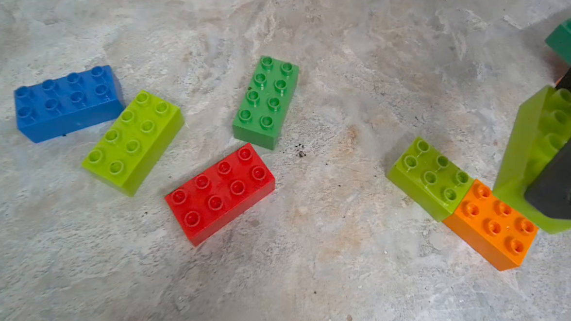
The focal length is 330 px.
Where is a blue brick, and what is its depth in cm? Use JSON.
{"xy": [76, 102], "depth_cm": 21.6}
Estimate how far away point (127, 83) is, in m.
0.25
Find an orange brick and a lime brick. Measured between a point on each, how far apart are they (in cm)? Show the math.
Orange brick: pixel (494, 229), depth ≈ 20.3 cm
Lime brick: pixel (131, 146), depth ≈ 20.8 cm
Offset in the image plane ≈ 23.4 cm
Depth offset = 20.8 - 20.3 = 0.5 cm
Total distance = √(offset in the image plane² + depth offset²) = √(23.4² + 0.5²) = 23.4 cm
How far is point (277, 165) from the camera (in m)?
0.23
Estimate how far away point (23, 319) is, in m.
0.18
